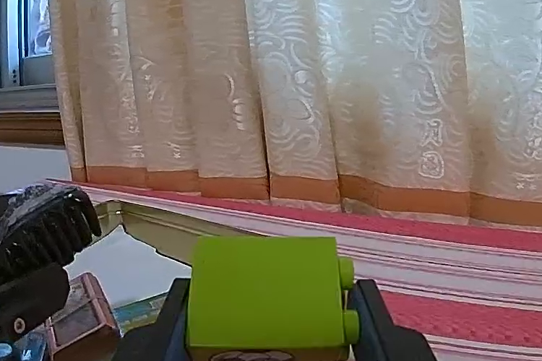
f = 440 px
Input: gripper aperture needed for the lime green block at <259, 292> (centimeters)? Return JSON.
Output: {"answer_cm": 3.8}
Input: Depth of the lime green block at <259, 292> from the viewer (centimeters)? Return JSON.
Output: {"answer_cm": 10.6}
